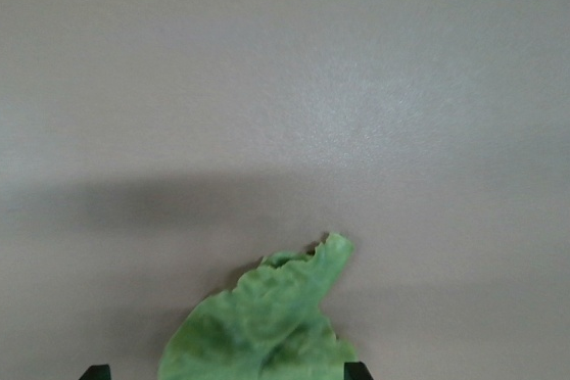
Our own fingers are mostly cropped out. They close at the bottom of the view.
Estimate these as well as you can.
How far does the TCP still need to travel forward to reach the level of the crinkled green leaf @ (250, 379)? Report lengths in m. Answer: 0.069 m.
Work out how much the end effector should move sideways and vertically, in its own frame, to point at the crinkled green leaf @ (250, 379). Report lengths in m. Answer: Right 0.009 m, down 0.041 m.
